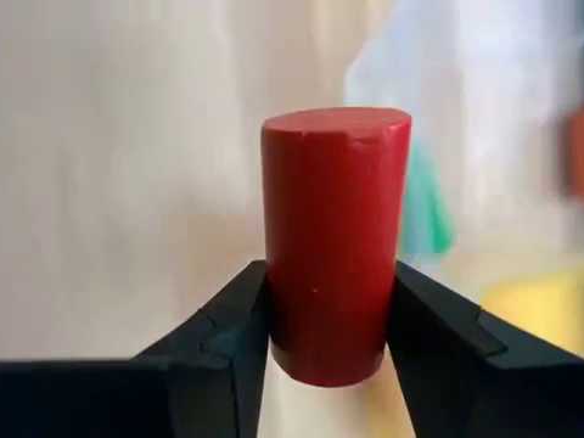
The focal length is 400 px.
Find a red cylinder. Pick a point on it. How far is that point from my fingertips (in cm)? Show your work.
Where the fingertips would meet: pixel (323, 286), depth ≈ 10.9 cm
Red cylinder: pixel (335, 243), depth ≈ 8.0 cm
Forward = object depth − fingertip depth = 8.0 − 10.9 = -2.9 cm
Right of the fingertips ≈ 0.0 cm
Down from the fingertips ≈ -1.3 cm
Straight-line distance = √(forward² + right² + down²) = √((-2.9)² + 0.0² + (-1.3)²) = 3.2 cm
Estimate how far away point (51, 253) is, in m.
0.193
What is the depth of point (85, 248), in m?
0.197
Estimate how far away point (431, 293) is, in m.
0.084
